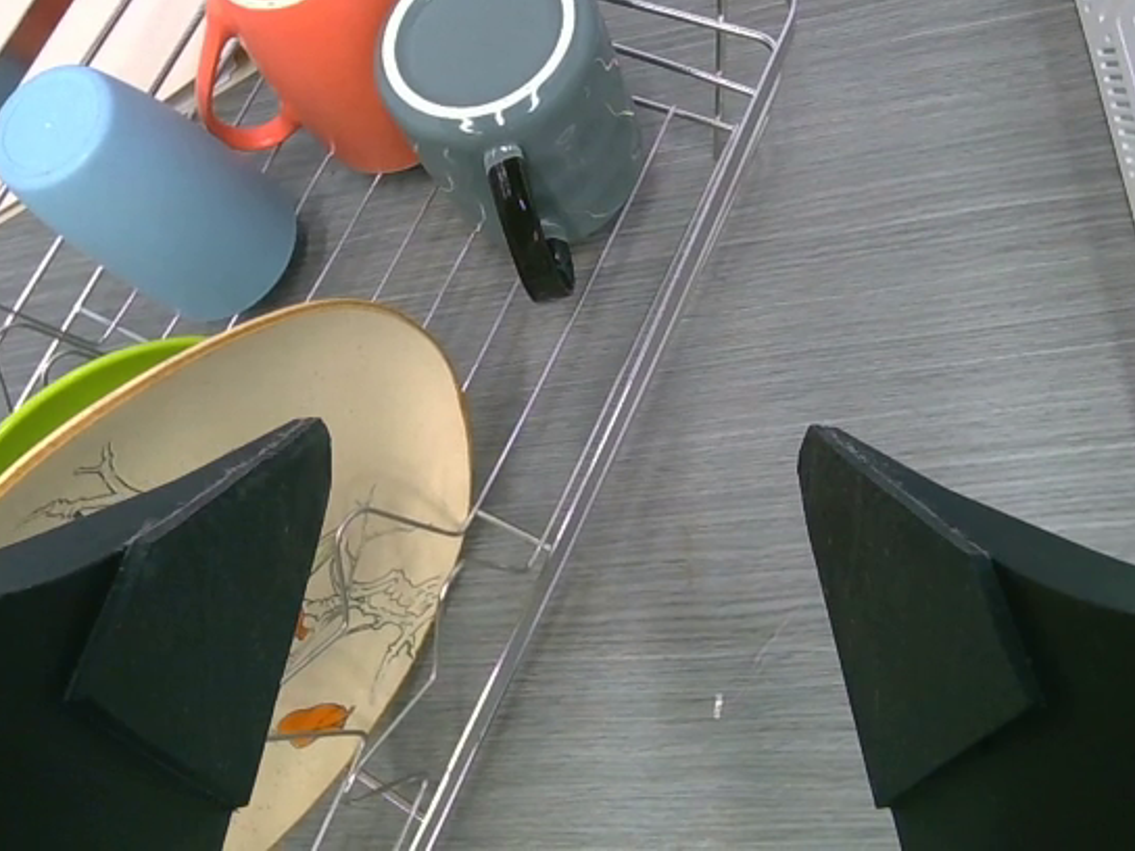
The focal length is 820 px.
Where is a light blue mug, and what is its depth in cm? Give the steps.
Pixel: (117, 172)
Opposite edges: (95, 259), (189, 123)
Size in pixels = sqrt((189 - 95)**2 + (259 - 123)**2) = 165 px
True size ~ 6.4 cm
Depth = focal length * true size / size in pixels = 820 * 6.4 / 165 = 31.8 cm
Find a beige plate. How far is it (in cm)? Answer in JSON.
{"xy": [357, 366], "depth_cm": 24.8}
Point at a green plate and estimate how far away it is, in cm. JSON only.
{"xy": [19, 428], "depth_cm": 23.6}
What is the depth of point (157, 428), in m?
0.199
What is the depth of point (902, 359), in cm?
33.1
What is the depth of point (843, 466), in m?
0.127
